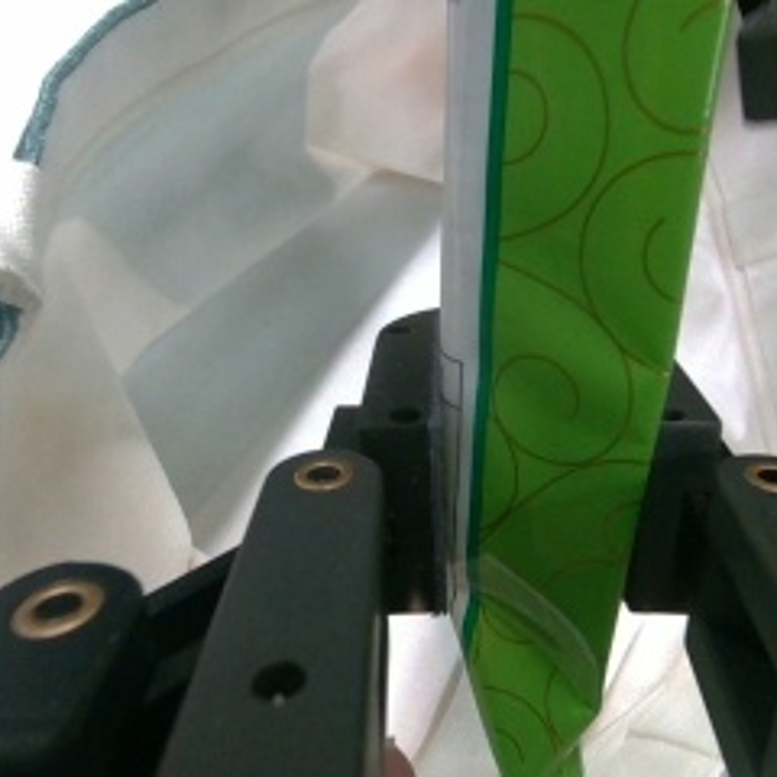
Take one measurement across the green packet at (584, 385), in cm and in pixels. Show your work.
Physical span ≈ 2.5 cm
Edge pixels: (445, 381), (665, 388)
Apparent span = √((665 - 445)² + (388 - 381)²) = 220 px
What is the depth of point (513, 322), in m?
0.074
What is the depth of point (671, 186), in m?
0.066
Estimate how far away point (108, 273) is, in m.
0.191
